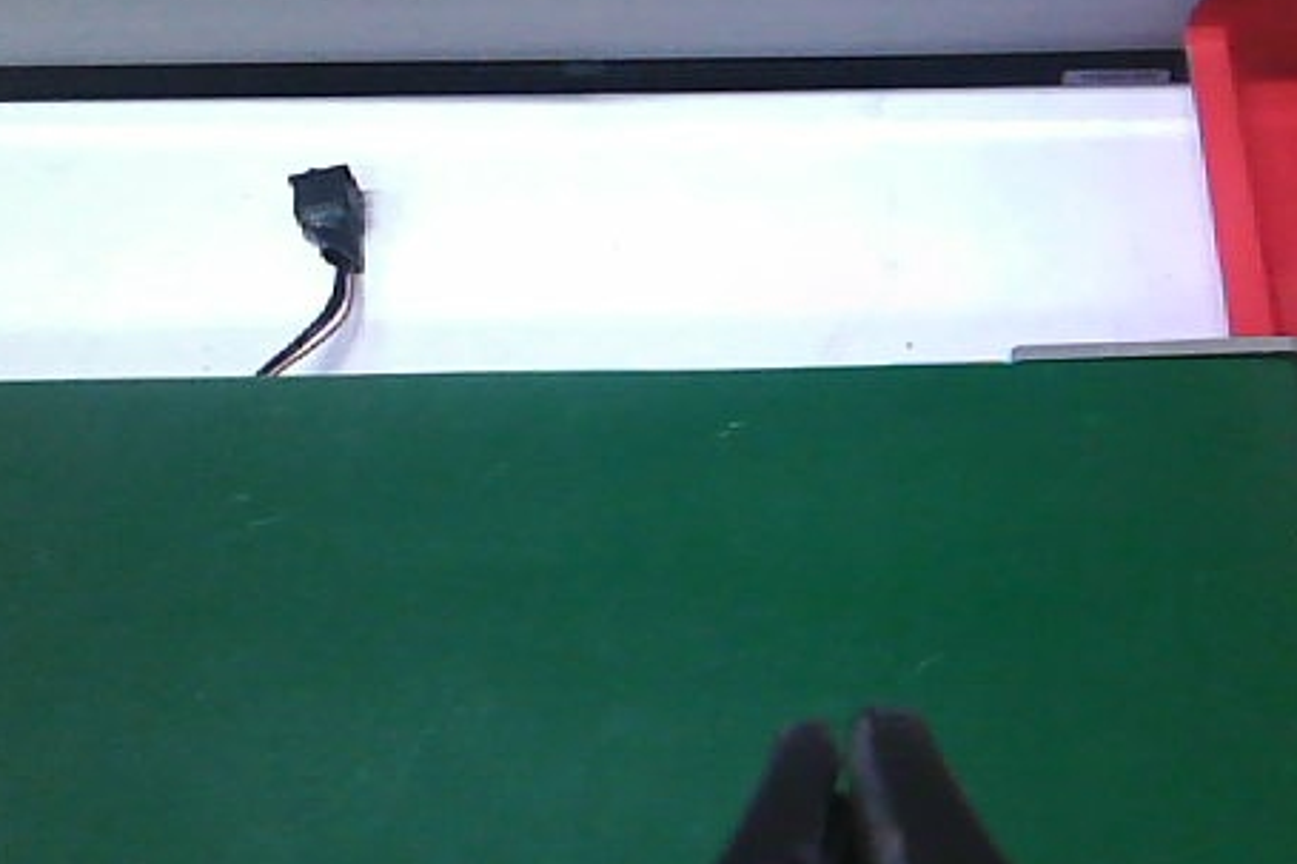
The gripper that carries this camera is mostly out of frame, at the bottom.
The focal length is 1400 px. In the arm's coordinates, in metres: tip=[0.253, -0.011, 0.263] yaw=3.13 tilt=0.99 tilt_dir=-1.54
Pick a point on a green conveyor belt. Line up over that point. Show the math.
Green conveyor belt: at (625, 648)
Spot straight below the gripper: below the picture
Offset right in the picture ~ -0.068 m
Offset up in the picture ~ 0.111 m
Picture right, in the arm's axes = (cos(yaw), sin(yaw)) = (cos(3.13), sin(3.13)) = (-1.000, 0.012)
Picture up, in the arm's axes = (-sin(yaw), cos(yaw)) = (-0.012, -1.000)
Move = offset right * picture right + offset up * picture up = -0.068 * (-1.000, 0.012) + 0.111 * (-0.012, -1.000) = (0.067, -0.112) m
New position = tip + move = (0.253, -0.011) + (0.067, -0.112) = (0.320, -0.123) m
Length of the move = sqrt(0.067**2 + (-0.112)**2) = 0.131 m
Lined up before the move (within 0.02 m)? 0.131 >= 0.02, so no
